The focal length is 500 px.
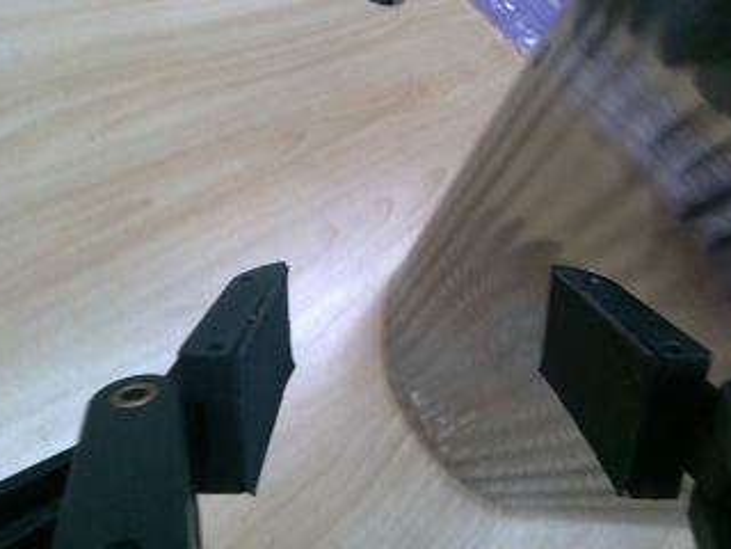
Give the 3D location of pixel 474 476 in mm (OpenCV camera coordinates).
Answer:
(49, 91, 222)

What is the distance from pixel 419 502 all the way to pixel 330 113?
229 mm

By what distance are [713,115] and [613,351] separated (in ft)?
0.17

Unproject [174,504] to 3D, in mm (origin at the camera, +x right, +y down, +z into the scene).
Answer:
(-19, 23, 50)

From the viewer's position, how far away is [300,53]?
13.01 inches

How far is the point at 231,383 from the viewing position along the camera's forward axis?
0.07 metres

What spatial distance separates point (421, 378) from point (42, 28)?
281 mm

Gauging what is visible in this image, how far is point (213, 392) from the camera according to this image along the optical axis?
71 millimetres

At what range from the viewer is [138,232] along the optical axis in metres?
0.24

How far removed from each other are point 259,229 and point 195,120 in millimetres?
78

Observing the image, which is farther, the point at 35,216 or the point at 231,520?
the point at 35,216

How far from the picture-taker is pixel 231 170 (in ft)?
0.89

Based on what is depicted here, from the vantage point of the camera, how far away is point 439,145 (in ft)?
1.08

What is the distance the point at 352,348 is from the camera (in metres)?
0.25

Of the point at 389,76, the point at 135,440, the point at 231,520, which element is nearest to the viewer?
the point at 135,440

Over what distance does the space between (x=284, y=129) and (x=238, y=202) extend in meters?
0.06

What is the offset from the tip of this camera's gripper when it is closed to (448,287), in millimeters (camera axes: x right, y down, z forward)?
(20, -3, 76)

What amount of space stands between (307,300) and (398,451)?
3.33 inches

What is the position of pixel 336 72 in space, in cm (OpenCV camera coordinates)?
(-1.9, -13.6, 33.3)

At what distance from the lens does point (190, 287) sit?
0.24m

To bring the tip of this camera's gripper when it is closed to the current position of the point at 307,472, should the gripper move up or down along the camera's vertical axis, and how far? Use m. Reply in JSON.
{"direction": "down", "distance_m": 0.078}

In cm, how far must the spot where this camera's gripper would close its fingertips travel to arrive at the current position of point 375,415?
13.4

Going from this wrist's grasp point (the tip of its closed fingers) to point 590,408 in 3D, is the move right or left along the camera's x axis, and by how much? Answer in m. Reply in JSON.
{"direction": "right", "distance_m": 0.027}

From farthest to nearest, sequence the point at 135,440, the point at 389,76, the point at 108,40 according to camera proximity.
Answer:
the point at 389,76 → the point at 108,40 → the point at 135,440

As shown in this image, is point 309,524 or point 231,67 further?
point 231,67

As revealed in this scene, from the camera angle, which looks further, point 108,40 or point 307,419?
point 108,40

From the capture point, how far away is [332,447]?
221mm
